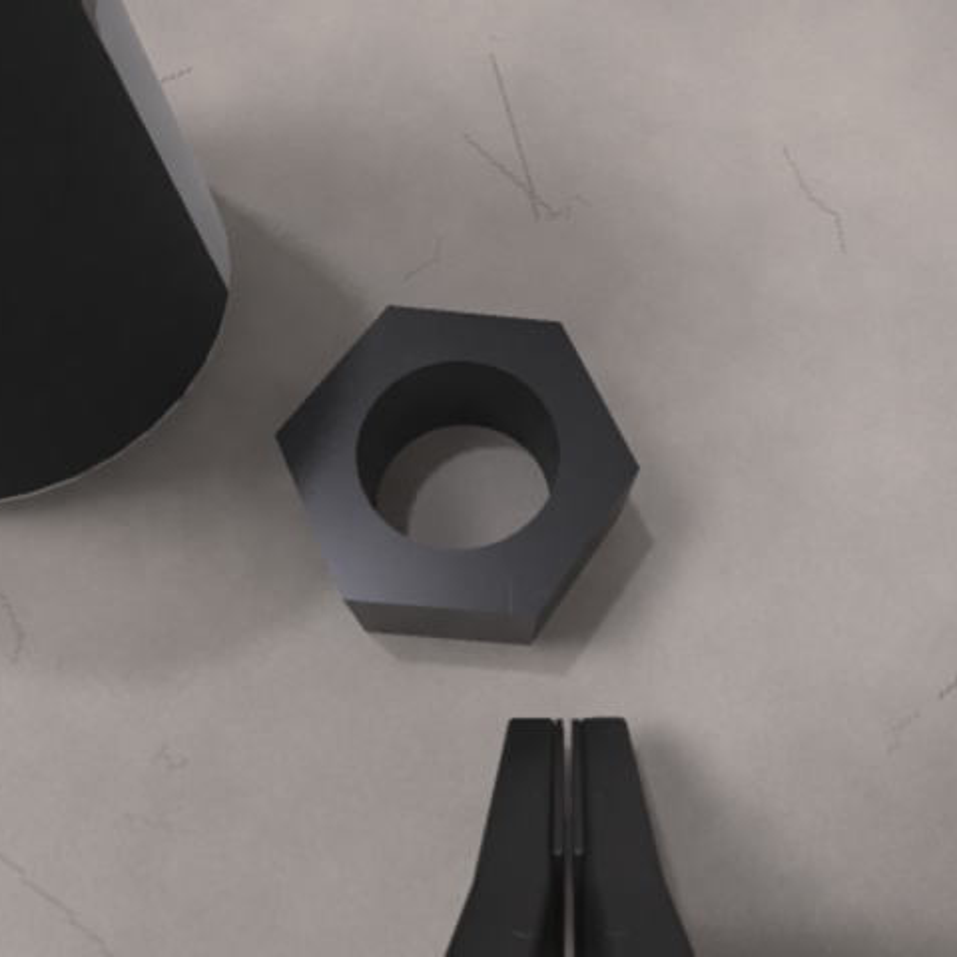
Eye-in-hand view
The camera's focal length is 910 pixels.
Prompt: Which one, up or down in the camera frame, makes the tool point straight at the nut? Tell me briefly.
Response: Move the hand up.

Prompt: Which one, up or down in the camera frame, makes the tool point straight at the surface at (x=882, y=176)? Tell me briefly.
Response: Move the hand up.

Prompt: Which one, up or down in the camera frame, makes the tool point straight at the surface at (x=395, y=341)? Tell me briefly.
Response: Move the hand up.

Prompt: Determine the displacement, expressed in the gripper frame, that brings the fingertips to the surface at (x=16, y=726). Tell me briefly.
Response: 0.070 meters to the left, 0.004 meters up and 0.006 meters forward to get there.

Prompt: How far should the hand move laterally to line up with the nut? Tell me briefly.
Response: About 0.020 meters to the left.

